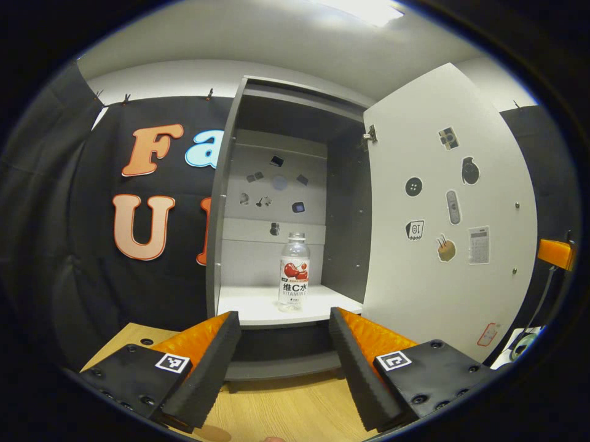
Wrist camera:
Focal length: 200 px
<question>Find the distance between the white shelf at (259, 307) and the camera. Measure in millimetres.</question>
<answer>I'd estimate 408 mm.</answer>
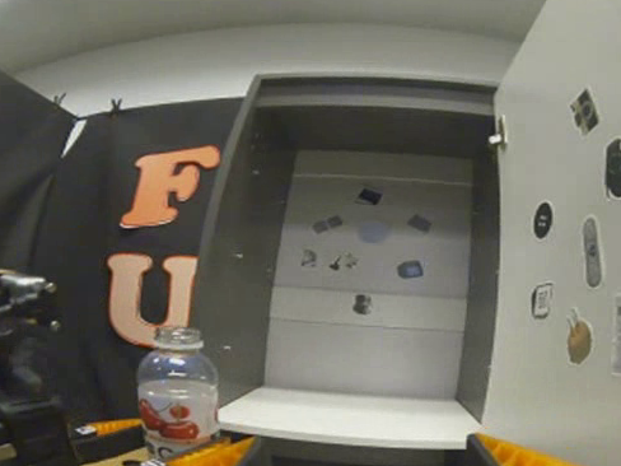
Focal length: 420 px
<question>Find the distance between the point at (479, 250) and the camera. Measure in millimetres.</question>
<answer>I'd estimate 693 mm.</answer>
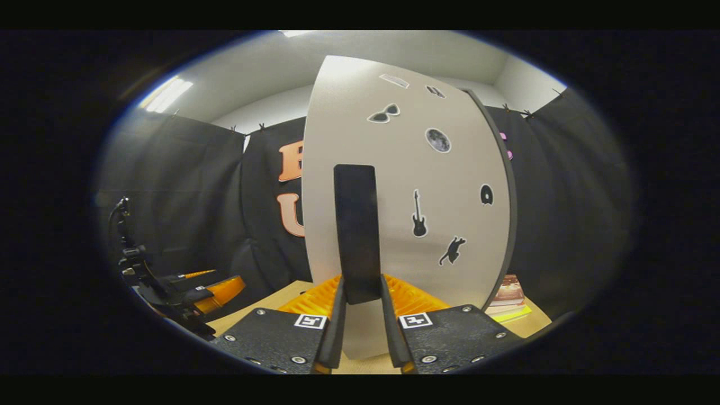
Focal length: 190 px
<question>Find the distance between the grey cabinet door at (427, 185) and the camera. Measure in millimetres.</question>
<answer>I'd estimate 177 mm.</answer>
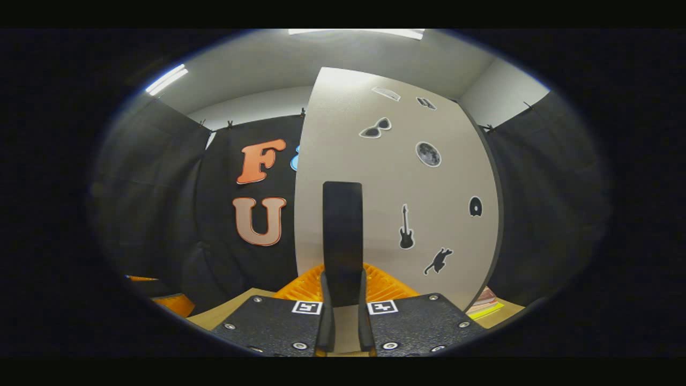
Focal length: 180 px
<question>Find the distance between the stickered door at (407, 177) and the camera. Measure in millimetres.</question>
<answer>I'd estimate 198 mm.</answer>
